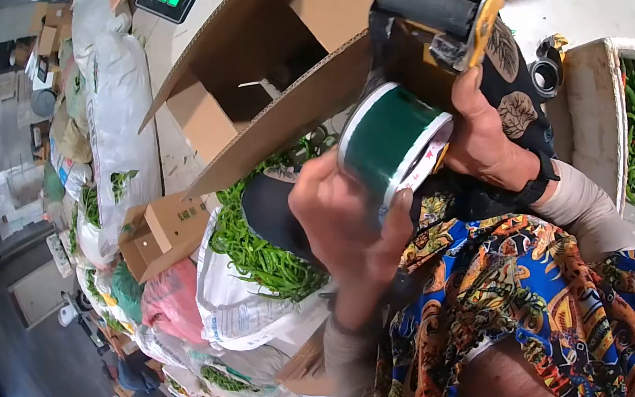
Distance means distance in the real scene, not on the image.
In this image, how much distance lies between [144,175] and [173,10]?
2.342 feet

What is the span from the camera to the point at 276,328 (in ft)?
2.595

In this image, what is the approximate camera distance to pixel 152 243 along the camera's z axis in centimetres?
107.0

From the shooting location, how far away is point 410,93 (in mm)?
163

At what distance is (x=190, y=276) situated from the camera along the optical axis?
1.048 meters

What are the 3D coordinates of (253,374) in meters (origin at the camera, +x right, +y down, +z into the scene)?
(-0.342, 0.877, 1.096)

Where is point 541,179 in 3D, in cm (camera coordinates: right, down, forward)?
(21.9, -1.4, 19.5)

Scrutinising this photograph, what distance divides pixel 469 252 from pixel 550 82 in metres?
0.558

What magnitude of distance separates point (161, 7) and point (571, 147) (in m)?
1.084

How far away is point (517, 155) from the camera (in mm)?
187

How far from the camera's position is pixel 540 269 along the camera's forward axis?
0.572ft

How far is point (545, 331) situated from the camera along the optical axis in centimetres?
11.8

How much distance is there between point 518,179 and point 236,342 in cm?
107.3

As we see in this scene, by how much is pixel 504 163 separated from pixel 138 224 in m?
1.150

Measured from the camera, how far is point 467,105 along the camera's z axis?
137 mm

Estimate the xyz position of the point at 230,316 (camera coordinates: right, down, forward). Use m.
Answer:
(-0.335, 0.444, 0.902)

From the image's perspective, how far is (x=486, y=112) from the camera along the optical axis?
0.475ft
